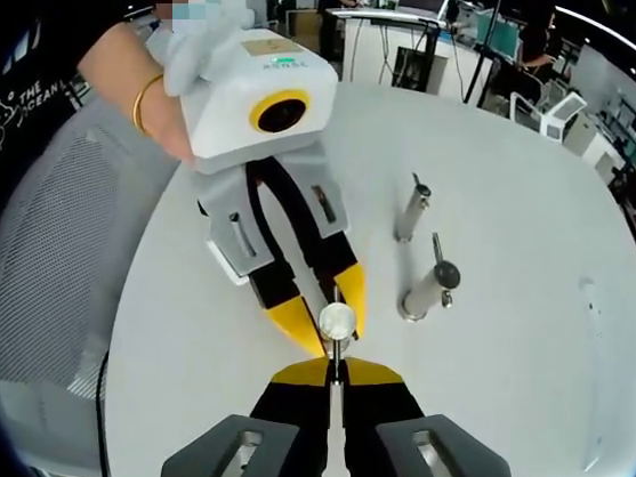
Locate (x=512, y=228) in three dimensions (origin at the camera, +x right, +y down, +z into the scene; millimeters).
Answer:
(237, -16, 228)

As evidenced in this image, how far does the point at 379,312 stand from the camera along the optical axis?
181 millimetres

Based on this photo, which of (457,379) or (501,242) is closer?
(457,379)

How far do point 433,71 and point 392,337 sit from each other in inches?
87.78

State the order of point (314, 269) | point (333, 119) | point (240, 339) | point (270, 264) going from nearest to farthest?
point (270, 264) → point (314, 269) → point (240, 339) → point (333, 119)

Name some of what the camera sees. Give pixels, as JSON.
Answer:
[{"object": "thin cotter pin", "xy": [336, 355]}]

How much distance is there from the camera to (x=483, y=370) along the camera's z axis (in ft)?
0.481

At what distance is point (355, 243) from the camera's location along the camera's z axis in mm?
215

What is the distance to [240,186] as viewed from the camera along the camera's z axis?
0.127 metres

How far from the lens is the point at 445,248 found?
213 mm

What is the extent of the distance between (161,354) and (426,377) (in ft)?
0.711

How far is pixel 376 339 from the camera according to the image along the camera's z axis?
0.169 m

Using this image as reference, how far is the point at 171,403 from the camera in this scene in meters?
0.134

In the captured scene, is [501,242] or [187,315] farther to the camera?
[501,242]

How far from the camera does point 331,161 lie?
27.8 cm

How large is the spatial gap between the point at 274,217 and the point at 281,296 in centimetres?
12.1

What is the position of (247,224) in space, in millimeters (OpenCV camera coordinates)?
(-38, -8, 126)

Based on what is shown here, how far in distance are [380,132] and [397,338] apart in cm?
27.4
